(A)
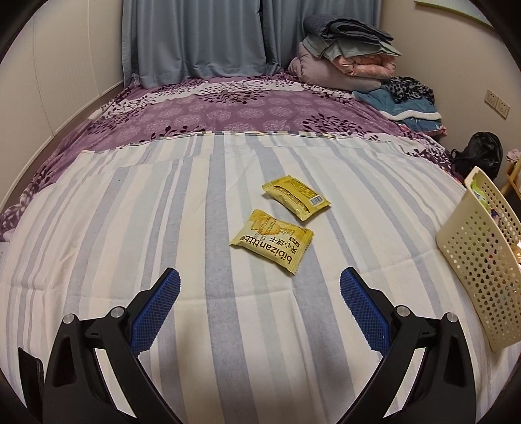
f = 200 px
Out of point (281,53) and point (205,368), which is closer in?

point (205,368)

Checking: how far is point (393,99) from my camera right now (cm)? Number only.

83.5

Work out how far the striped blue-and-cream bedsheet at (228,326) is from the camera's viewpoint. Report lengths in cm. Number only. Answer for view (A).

15.3

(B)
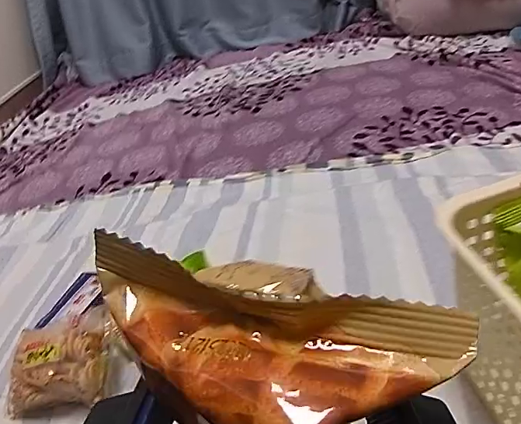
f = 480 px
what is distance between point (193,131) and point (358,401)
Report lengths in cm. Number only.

91.2

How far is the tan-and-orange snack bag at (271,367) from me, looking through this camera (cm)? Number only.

8.3

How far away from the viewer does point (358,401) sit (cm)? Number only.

7.6

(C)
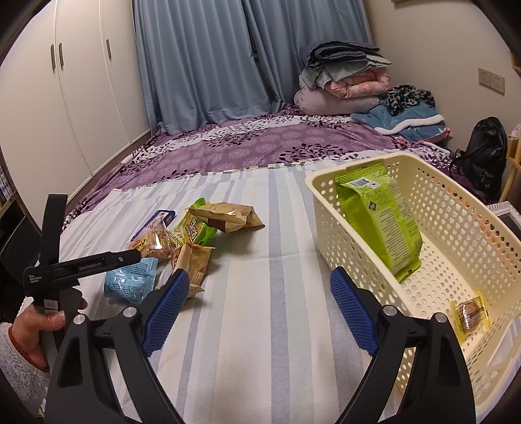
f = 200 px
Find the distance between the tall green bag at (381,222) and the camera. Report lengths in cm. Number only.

18.7

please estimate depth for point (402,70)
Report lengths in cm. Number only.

84.4

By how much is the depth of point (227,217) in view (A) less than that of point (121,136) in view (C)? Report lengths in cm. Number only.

77.7

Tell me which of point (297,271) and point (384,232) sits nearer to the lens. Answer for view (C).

point (384,232)

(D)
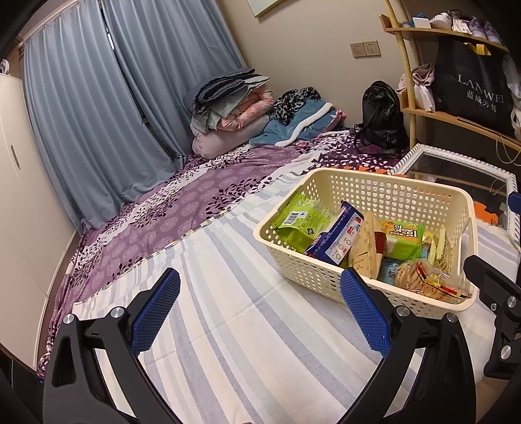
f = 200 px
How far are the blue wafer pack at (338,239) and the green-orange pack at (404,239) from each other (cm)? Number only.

8.8

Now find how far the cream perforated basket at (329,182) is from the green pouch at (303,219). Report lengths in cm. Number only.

12.1

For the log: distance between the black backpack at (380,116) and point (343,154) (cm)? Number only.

25.3

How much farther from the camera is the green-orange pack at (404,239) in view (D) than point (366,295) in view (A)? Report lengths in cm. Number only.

11.3

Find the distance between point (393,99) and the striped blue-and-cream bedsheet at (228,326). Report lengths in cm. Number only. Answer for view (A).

132.0

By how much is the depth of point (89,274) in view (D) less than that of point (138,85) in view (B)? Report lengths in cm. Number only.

67.4

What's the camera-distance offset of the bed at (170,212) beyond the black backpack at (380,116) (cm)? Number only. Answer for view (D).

25.5

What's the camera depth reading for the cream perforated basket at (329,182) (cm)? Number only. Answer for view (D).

35.5

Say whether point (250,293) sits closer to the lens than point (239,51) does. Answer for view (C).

yep

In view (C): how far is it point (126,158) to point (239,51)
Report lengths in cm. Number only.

105.5

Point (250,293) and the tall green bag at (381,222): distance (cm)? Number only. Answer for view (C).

17.3

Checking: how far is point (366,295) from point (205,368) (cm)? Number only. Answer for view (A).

13.9

